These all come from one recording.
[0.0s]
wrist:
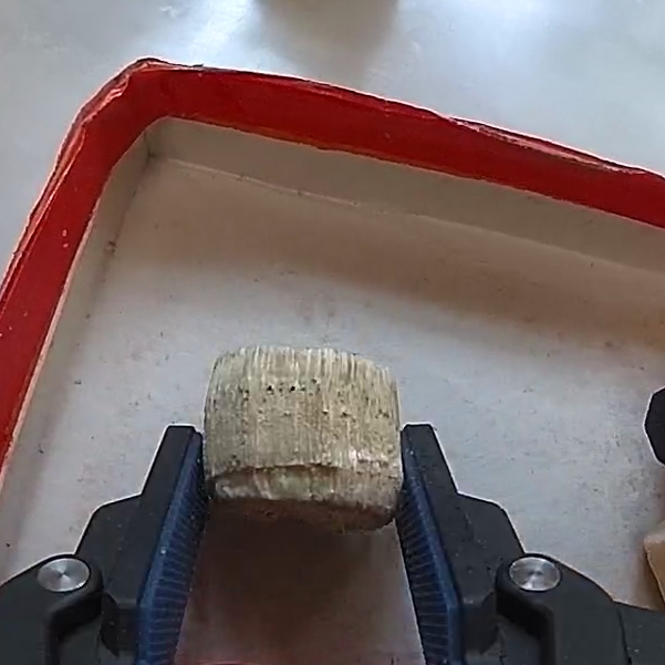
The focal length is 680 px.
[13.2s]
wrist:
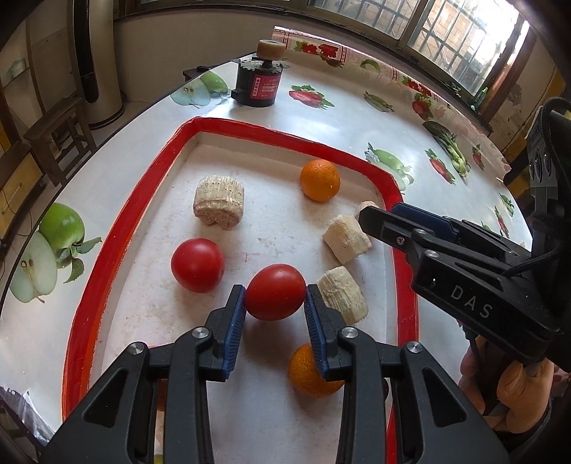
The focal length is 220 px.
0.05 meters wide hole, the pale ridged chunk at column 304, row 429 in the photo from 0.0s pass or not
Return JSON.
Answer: {"answer": true}
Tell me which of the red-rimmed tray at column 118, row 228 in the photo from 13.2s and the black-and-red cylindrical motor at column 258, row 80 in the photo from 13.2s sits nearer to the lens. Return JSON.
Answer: {"answer": "red-rimmed tray"}
